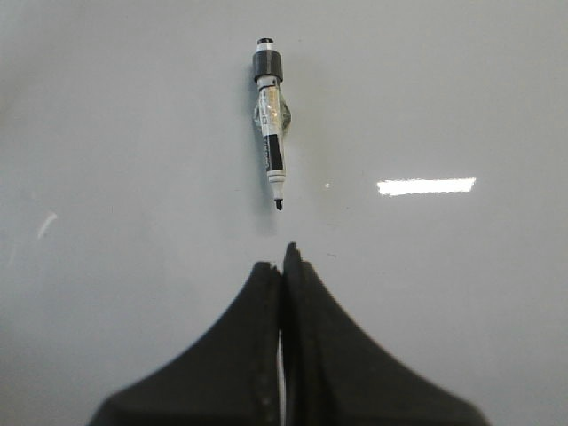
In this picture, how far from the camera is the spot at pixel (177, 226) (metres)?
Looks like 0.360 metres.
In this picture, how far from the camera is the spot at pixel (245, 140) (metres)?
Looks like 0.365 metres.
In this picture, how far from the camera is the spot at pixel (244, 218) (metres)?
Looks like 0.359 metres.
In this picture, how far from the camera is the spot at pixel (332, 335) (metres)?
Looks like 0.083 metres.
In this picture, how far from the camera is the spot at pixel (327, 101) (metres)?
Looks like 0.366 metres.
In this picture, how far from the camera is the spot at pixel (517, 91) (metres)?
Looks like 0.360 metres.
